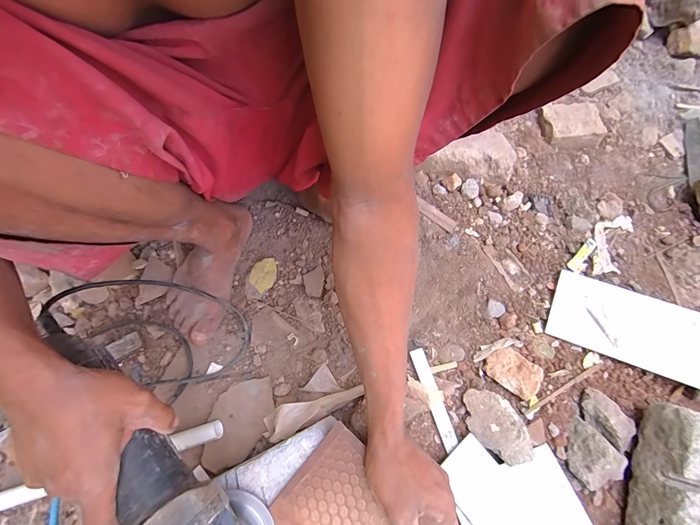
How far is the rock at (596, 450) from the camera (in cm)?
39.5
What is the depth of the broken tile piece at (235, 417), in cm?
42.9
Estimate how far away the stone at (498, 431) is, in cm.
40.9
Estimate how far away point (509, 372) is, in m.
0.421
